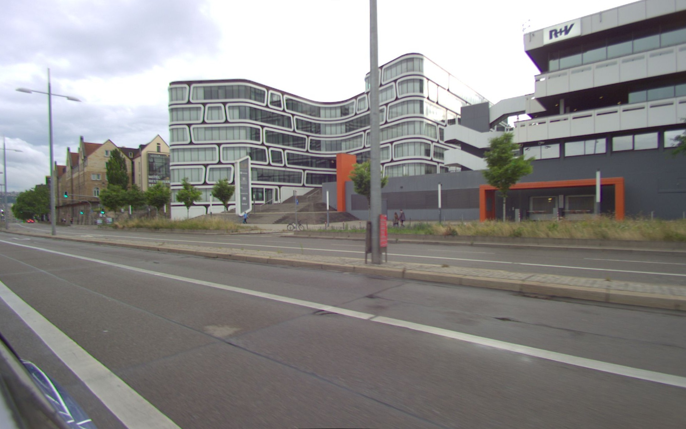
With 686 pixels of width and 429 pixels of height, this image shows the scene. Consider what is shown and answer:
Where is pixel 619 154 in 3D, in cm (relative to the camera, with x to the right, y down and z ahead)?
(2503, -507, 3172)

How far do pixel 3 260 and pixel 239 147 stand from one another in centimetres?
5227

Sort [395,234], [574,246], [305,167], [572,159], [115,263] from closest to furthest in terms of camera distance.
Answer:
1. [115,263]
2. [574,246]
3. [395,234]
4. [572,159]
5. [305,167]

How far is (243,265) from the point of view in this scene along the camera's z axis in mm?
10781

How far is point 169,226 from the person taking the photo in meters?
41.6

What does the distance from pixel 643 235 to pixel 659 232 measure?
0.54m

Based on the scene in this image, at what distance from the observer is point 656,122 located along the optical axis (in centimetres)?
2889

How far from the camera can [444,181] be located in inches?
1659

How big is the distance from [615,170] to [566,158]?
4007 millimetres

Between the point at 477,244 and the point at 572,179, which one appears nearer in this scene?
the point at 477,244

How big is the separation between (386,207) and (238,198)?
2181cm

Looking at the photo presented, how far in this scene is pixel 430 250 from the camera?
15.7 m

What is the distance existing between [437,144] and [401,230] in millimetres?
47274

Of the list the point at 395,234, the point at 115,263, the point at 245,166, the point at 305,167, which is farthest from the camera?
the point at 305,167

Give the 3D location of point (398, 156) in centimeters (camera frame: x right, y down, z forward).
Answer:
(1079, -978, 6345)

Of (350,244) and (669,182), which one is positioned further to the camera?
(669,182)

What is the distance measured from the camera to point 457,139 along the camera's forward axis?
45351mm

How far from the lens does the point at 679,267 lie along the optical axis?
9.92 meters

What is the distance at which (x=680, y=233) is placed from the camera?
46.3 ft

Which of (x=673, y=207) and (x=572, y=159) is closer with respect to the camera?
(x=673, y=207)

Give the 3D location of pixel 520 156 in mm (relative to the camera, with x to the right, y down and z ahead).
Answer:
(9960, -3033, 19404)

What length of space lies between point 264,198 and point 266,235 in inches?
1436

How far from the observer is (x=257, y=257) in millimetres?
11741
